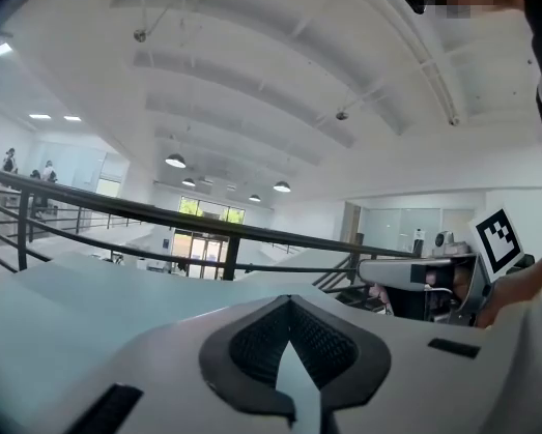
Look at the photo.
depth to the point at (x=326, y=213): 15.3 ft
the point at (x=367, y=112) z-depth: 8.4 ft
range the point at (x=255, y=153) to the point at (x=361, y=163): 10.9 ft
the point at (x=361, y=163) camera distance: 11.7 ft
